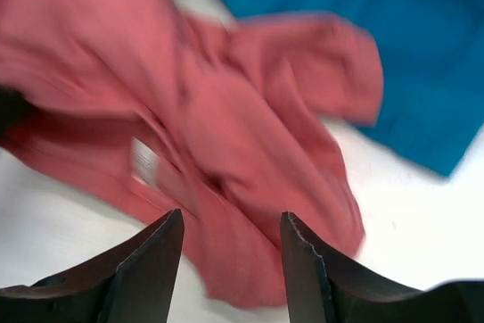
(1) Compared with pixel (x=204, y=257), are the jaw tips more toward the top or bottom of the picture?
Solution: The jaw tips are nearer the top of the picture than pixel (x=204, y=257).
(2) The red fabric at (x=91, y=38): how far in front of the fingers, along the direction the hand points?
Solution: 15.2 centimetres from the fingertips.
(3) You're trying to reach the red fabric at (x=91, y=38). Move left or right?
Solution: left
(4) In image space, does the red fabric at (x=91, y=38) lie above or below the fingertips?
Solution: In the 2D image, the red fabric at (x=91, y=38) is above the fingertips.
